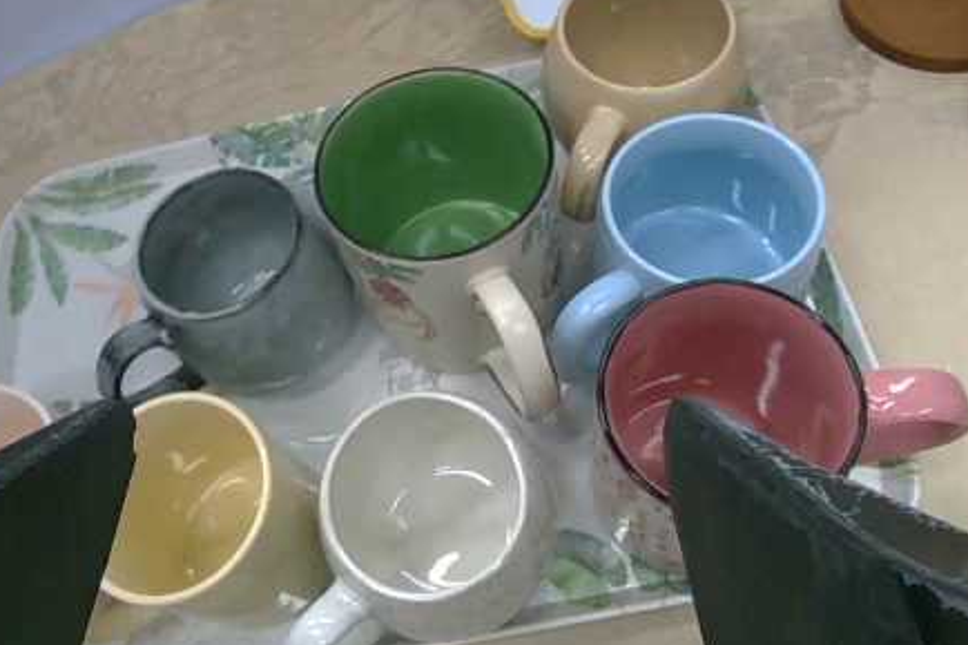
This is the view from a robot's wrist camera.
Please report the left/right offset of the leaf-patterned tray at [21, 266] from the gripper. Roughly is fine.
I'd say 10 in to the left.

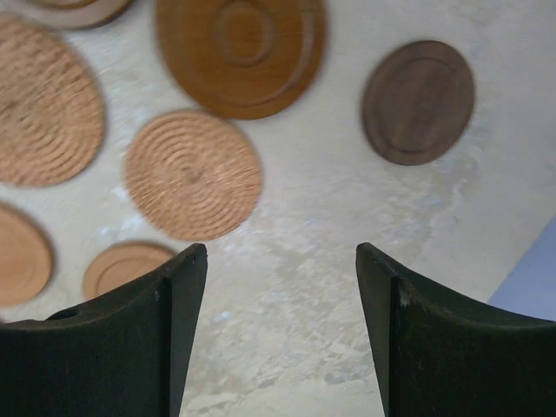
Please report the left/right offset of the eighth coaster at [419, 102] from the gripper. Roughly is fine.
I'd say 4 in to the right.

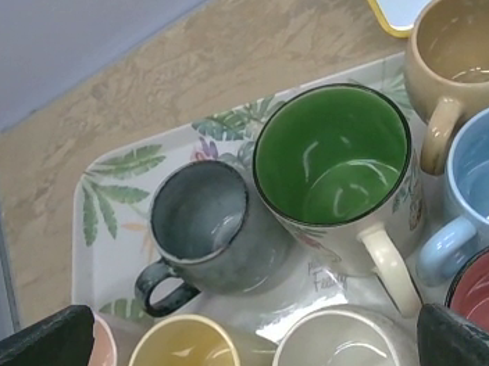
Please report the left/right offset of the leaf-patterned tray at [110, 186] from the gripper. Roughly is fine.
I'd say 6 in to the left.

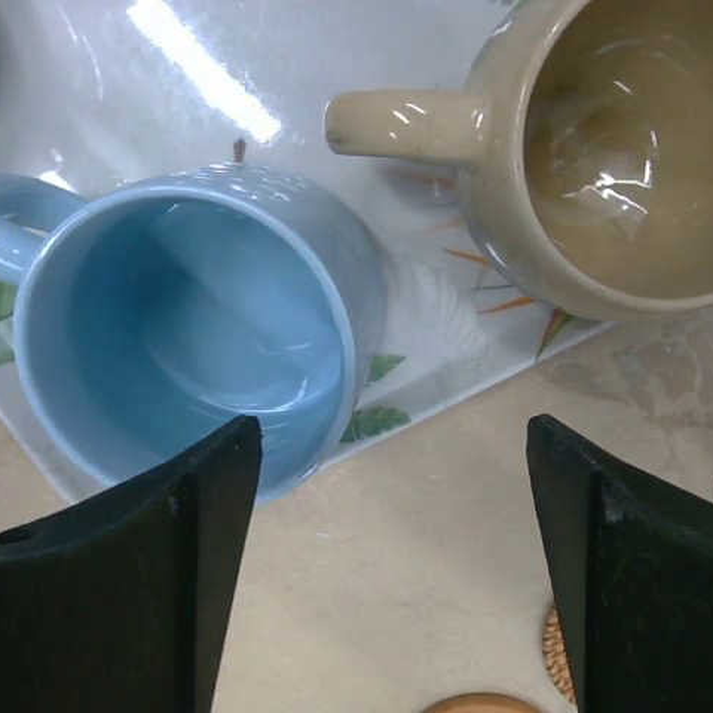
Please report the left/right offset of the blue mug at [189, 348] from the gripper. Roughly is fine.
I'd say 3 in to the left.

